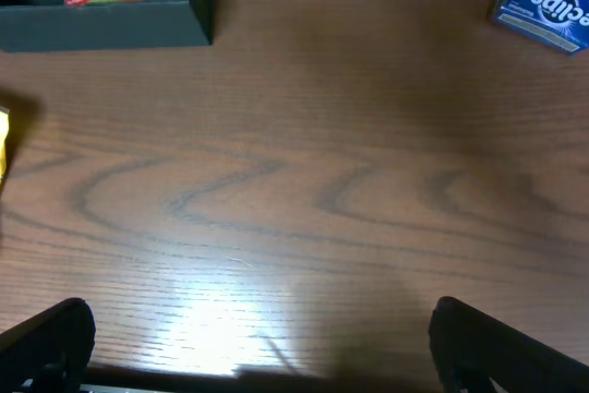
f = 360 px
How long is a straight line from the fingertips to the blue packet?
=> around 35.6 cm
